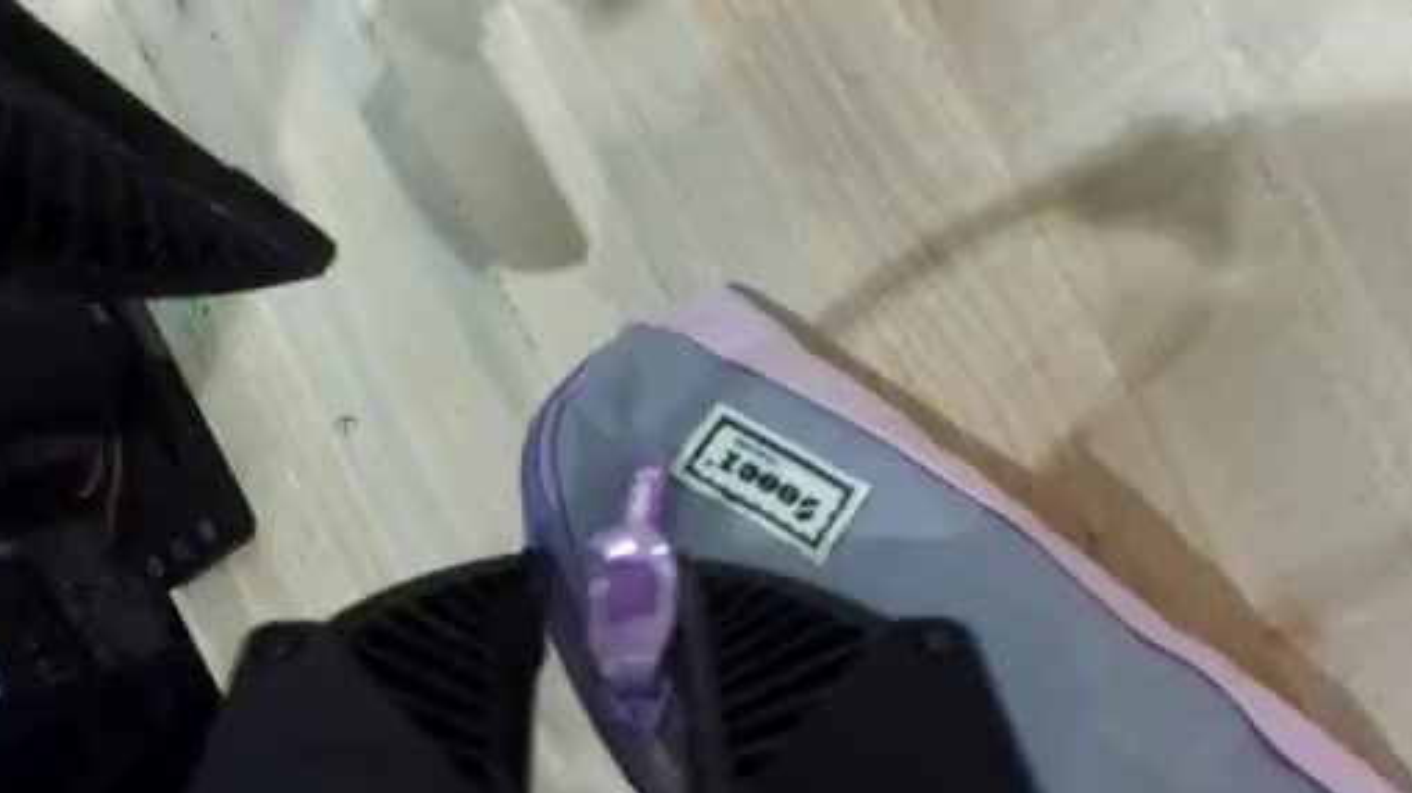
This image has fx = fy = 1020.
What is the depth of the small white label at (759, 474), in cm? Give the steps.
Actual size ~ 3.9 cm
Edge pixels: (693, 436), (846, 525)
Size in pixels = sqrt((846 - 693)**2 + (525 - 436)**2) = 177 px
Depth = focal length * actual size / size in pixels = 1020 * 3.9 / 177 = 22.5 cm
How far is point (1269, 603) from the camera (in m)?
0.23
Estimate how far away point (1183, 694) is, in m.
0.20
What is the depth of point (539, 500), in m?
0.23
